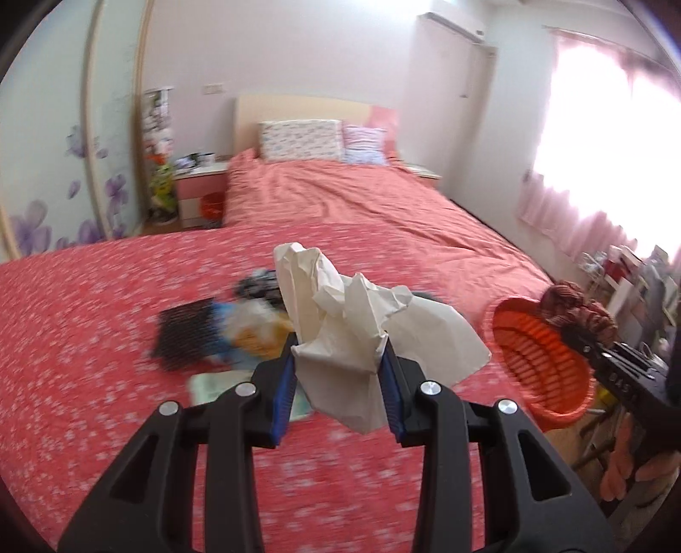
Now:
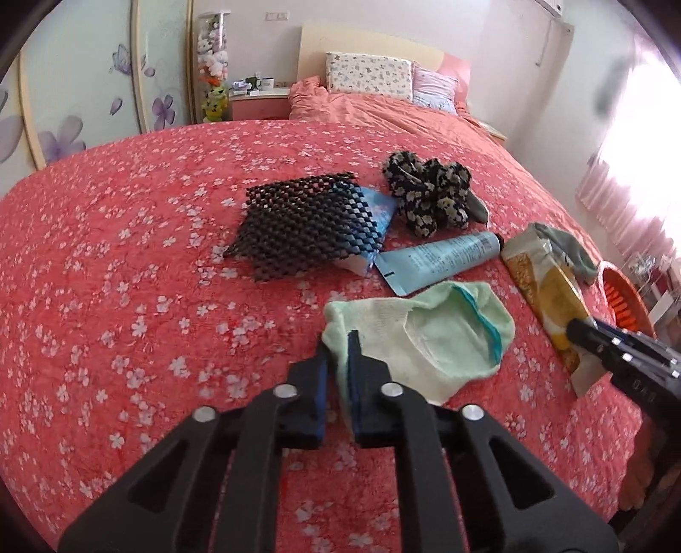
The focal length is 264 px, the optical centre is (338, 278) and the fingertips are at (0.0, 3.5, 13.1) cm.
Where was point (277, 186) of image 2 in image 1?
[175, 311]
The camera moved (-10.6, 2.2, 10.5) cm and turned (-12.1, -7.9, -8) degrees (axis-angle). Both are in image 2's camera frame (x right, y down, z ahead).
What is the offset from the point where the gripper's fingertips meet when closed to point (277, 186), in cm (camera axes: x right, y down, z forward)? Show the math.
Match in image 1: (175, 311)
Lens distortion: too large to triangulate
Depth ≈ 17.5 cm
Right of the camera ≈ -4.3 cm
Down from the camera ≈ -6.5 cm
Offset = (right, down, depth) − fingertips = (-4.3, -6.5, 17.5) − (0.0, 3.5, 13.1) = (-4.3, -10.0, 4.4) cm
Would the fingertips close on that exact spot? no
